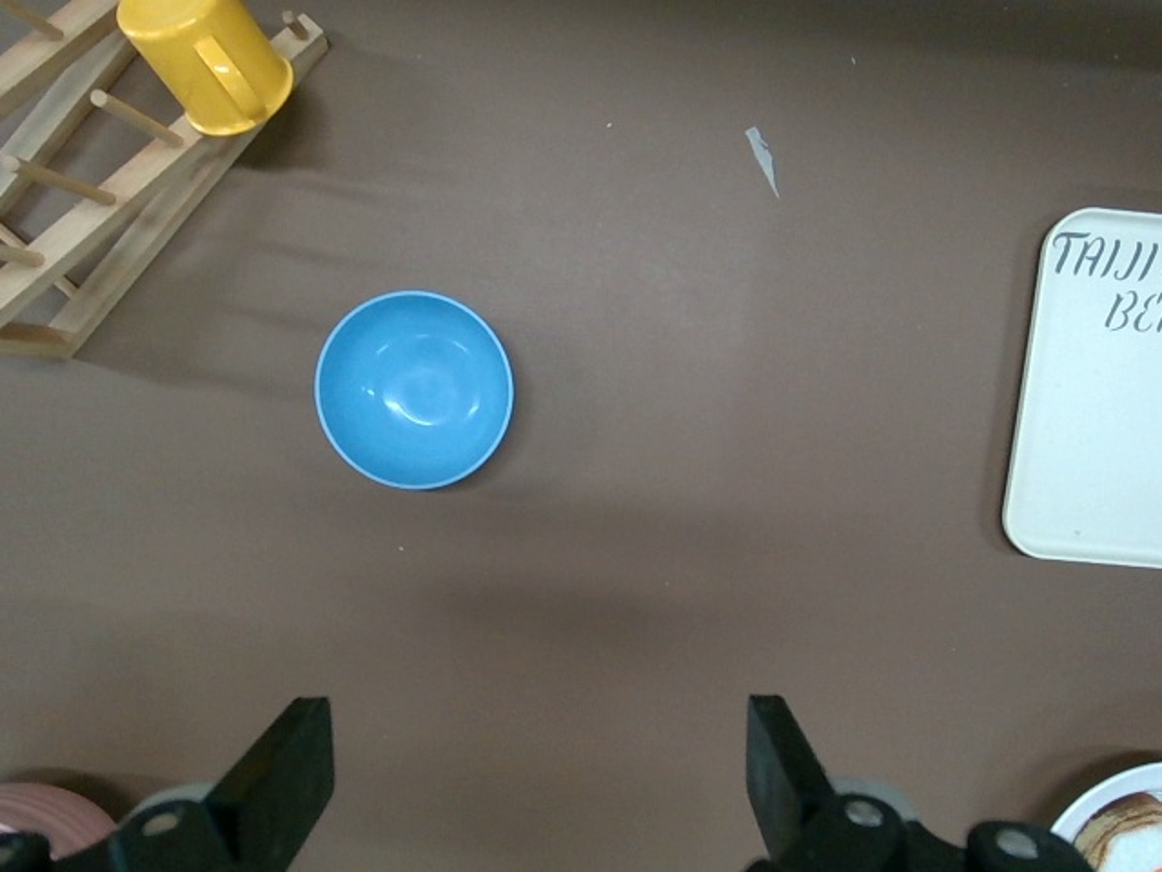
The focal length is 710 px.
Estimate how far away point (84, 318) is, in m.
0.511
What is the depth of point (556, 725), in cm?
55.9
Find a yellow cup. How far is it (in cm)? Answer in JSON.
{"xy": [206, 64], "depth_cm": 40.5}
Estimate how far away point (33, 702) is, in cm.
55.2
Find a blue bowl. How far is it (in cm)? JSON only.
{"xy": [414, 391], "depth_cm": 51.8}
